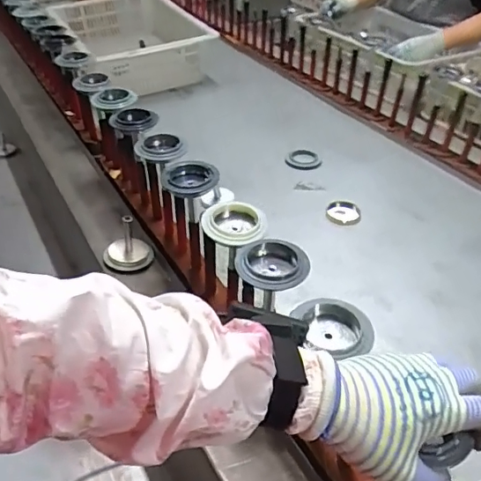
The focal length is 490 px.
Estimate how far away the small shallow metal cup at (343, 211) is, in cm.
94.0
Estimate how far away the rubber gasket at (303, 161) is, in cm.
110.4
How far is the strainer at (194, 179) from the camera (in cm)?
69.8
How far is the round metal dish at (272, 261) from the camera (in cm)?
54.3
